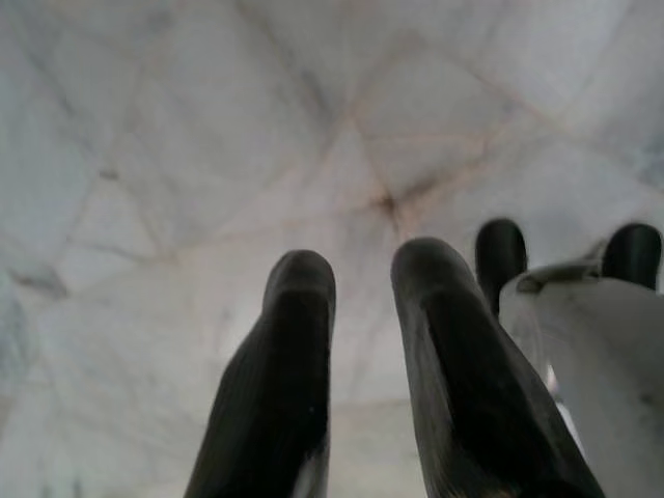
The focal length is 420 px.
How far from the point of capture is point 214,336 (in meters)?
0.733

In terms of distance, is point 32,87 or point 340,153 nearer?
point 340,153

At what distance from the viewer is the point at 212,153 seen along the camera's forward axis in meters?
0.673

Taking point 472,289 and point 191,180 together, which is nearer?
point 472,289

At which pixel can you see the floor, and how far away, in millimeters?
(156, 157), 693 millimeters

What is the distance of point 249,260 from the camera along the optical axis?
69.2 cm

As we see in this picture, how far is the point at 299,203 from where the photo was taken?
665 millimetres

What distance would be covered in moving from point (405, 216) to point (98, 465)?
773 mm

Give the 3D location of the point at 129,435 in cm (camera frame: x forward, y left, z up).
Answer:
(82.1, 39.7, -36.2)

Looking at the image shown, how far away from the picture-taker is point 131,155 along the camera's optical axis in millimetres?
704

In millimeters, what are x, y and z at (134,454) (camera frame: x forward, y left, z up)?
(826, 390, -402)

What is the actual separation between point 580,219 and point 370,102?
1.131 feet

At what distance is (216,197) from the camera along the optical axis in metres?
0.683

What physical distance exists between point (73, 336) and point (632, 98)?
3.280ft

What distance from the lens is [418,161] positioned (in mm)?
629

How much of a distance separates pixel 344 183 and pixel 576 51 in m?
0.365

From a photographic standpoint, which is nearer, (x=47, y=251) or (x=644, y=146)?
(x=644, y=146)

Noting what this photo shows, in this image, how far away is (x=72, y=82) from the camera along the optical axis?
2.411ft
